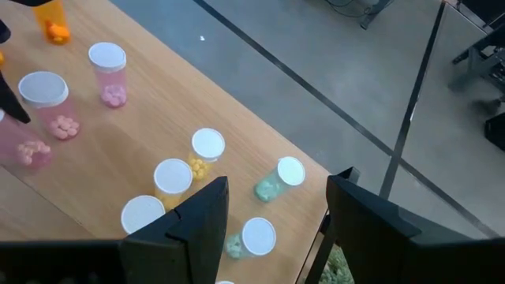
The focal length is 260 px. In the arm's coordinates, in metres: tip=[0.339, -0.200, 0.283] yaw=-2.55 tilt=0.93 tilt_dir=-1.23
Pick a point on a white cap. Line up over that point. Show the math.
White cap: pixel (43, 87)
Where the gripper would land: (216, 240)
Offset right in the picture ≈ -0.143 m
Offset up in the picture ≈ 0.081 m
Picture right, in the arm's axes = (cos(yaw), sin(yaw)) = (cos(-2.55), sin(-2.55)) = (-0.830, -0.558)
Picture up, in the arm's axes = (-sin(yaw), cos(yaw)) = (0.558, -0.830)
Move = offset right × picture right + offset up × picture up = -0.143 × (-0.830, -0.558) + 0.081 × (0.558, -0.830) = (0.164, 0.013) m
Target = tip + move = (0.339, -0.200) + (0.164, 0.013) = (0.503, -0.187) m
Distance to move = √(0.164² + 0.013²) = 0.165 m
Already lined up (within 0.02 m)? 0.165 ≥ 0.02, so no
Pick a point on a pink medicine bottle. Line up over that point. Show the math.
Pink medicine bottle: pixel (106, 54)
Where the gripper would land: (216, 240)
Offset right in the picture ≈ -0.115 m
Offset up in the picture ≈ 0.125 m
Picture right, in the arm's axes = (cos(yaw), sin(yaw)) = (cos(-2.55), sin(-2.55)) = (-0.830, -0.558)
Picture up, in the arm's axes = (-sin(yaw), cos(yaw)) = (0.558, -0.830)
Move = offset right × picture right + offset up × picture up = -0.115 × (-0.830, -0.558) + 0.125 × (0.558, -0.830) = (0.165, -0.040) m
Target = tip + move = (0.339, -0.200) + (0.165, -0.040) = (0.504, -0.240) m
Distance to move = √(0.165² + (-0.040)²) = 0.170 m
Already lined up (within 0.02 m)? 0.170 ≥ 0.02, so no
